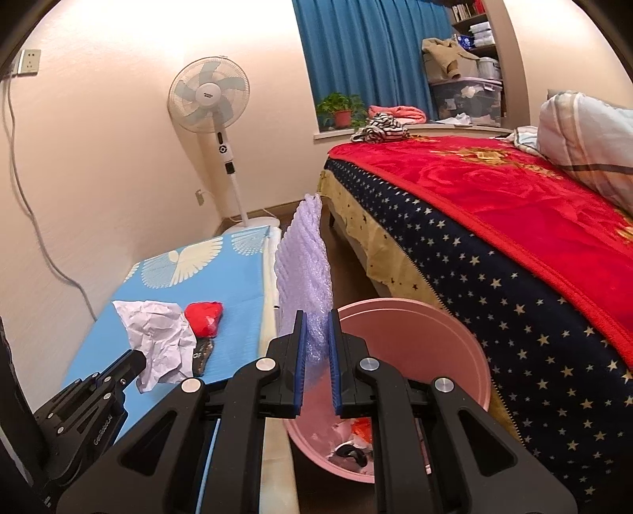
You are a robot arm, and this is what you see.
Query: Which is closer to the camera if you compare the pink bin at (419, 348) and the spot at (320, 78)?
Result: The pink bin at (419, 348)
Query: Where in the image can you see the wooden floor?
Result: (344, 261)
